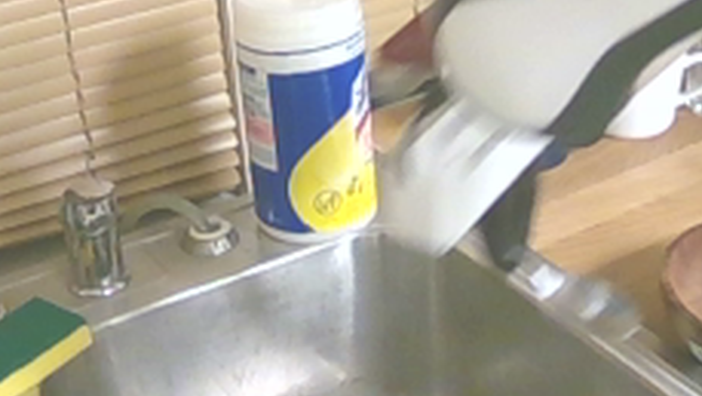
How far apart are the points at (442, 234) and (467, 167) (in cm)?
4.0
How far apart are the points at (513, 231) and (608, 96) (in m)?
0.28
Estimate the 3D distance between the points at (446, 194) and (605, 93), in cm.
17.0
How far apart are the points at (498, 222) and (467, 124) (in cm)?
13.5
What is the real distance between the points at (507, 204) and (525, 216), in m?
0.04
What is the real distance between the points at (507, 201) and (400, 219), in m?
0.09
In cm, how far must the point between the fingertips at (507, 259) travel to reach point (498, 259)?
1.0
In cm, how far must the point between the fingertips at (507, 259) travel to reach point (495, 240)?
2.8
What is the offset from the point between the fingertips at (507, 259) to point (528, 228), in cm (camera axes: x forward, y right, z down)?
-1.9, 1.1, -2.3
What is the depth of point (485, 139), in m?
0.68
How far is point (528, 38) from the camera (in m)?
0.51
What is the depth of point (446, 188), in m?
0.66
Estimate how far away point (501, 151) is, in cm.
69.9
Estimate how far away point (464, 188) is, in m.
0.68
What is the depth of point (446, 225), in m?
0.67
